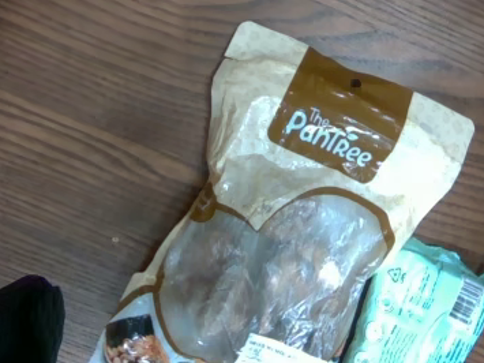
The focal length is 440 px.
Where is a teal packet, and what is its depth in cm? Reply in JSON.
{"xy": [428, 302], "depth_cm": 26.9}
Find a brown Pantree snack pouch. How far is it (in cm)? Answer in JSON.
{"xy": [334, 150], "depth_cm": 25.1}
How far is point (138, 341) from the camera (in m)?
0.251
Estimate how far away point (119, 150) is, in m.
0.271
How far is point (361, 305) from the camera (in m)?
0.274
